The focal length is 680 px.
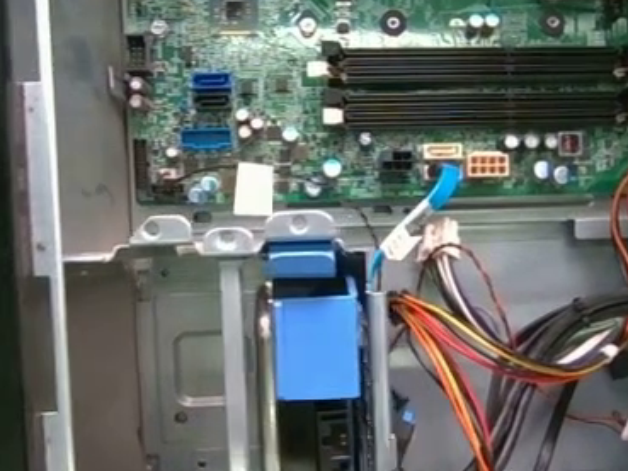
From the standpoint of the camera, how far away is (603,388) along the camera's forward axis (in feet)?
1.07

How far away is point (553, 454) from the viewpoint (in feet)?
1.07

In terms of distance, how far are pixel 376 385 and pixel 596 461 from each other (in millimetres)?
205

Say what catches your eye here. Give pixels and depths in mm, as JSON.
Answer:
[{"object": "green board", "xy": [402, 24], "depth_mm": 313}]

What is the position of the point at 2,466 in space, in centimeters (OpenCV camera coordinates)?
(-7.0, 5.2, 15.4)

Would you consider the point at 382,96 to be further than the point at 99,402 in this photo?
Yes

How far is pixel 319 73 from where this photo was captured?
0.30m

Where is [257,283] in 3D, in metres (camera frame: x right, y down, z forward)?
(-0.015, 0.013, 0.182)

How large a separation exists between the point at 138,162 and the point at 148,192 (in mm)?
14

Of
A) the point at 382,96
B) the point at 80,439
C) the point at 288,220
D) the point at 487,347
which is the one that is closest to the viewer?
the point at 288,220

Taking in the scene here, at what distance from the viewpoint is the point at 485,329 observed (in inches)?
11.43

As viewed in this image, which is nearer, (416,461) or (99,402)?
(99,402)

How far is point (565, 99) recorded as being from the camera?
0.31 metres

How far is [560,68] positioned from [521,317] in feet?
0.39

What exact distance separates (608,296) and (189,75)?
0.21m

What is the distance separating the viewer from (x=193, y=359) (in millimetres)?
327

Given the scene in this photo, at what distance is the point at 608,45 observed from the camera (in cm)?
31.3

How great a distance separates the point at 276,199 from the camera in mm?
311
